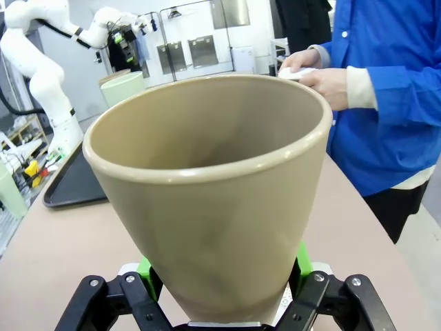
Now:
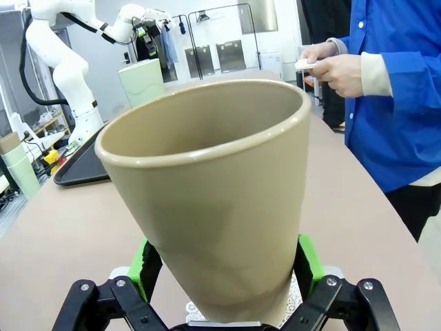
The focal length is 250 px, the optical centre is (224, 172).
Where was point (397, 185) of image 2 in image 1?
[378, 188]
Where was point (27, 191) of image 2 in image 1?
[11, 206]
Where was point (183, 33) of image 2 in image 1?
[155, 30]
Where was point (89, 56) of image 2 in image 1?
[60, 56]
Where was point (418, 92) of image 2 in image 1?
[402, 106]
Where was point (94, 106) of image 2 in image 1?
[72, 114]
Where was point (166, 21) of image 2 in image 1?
[142, 25]
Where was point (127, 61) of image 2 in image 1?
[99, 60]
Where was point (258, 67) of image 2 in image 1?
[231, 61]
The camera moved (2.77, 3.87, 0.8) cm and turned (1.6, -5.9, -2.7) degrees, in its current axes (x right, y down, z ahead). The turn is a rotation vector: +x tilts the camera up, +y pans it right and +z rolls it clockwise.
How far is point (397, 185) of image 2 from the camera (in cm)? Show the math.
In image 1: (378, 188)
Lens distortion: too large to triangulate
Depth ≈ 42.7 cm
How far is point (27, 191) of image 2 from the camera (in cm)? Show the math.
In image 1: (11, 206)
Lens distortion: too large to triangulate
Depth ≈ 65.0 cm
